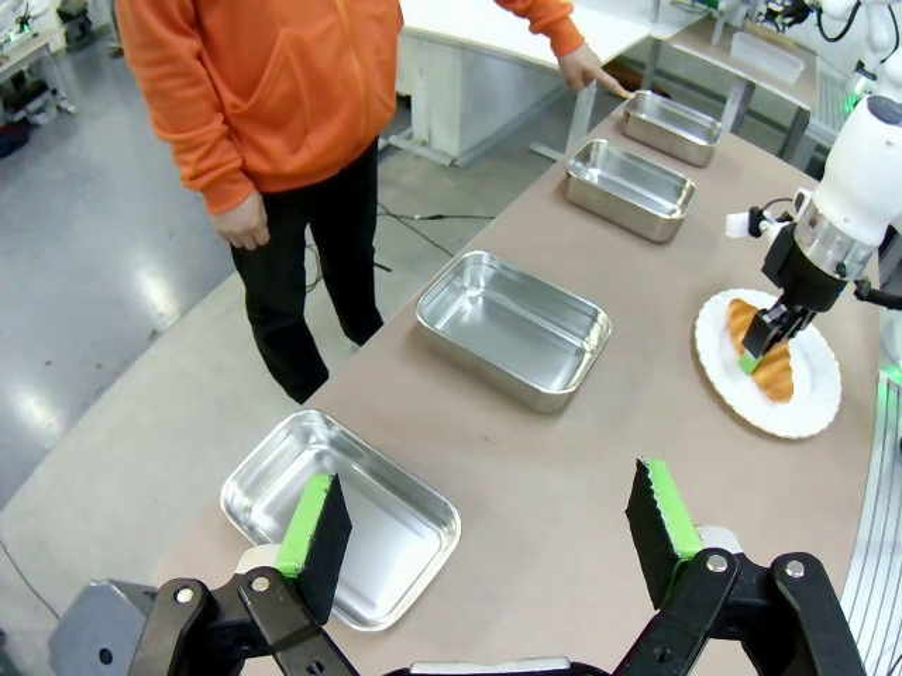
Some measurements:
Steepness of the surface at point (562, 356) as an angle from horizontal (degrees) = 4
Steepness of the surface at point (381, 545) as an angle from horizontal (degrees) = 1
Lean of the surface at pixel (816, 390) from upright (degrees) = 81
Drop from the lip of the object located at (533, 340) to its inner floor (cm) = 5.0
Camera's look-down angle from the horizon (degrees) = 53
